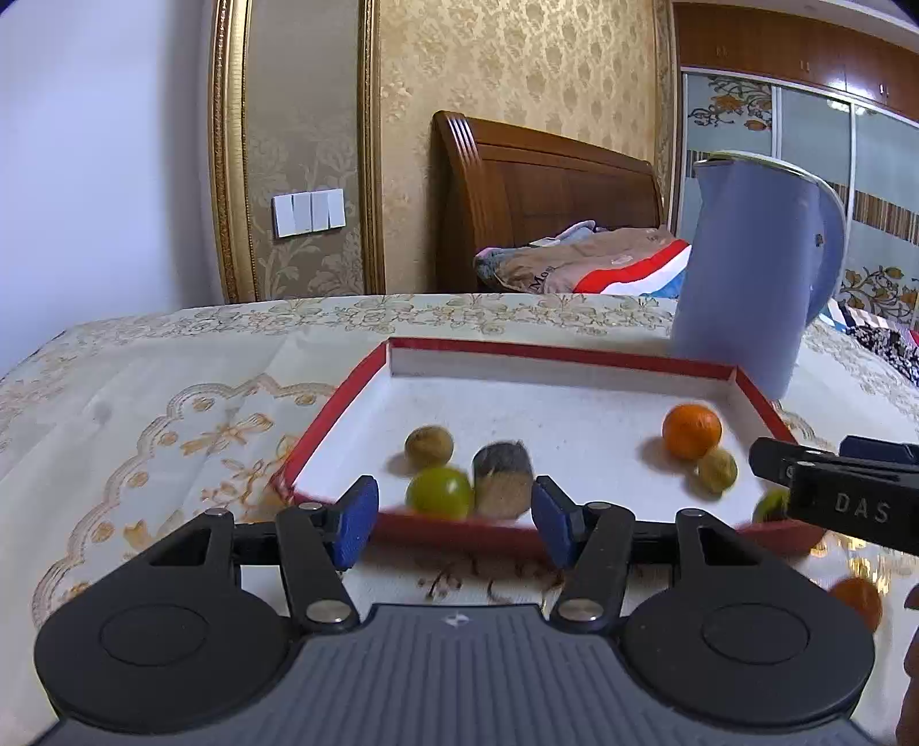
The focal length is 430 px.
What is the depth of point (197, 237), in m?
0.768
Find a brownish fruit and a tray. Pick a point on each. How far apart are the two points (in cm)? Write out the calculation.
Brownish fruit: pixel (429, 446), depth ≈ 25.8 cm
Tray: pixel (585, 412), depth ≈ 32.7 cm
Gap across the image ≈ 11.9 cm
Depth gap = 32.7 − 25.8 = 6.9 cm
Total distance = √(gap across the image² + depth gap²) = √(11.9² + 6.9²) = 13.8 cm
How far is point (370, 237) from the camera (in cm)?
100.5
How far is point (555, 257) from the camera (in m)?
1.125
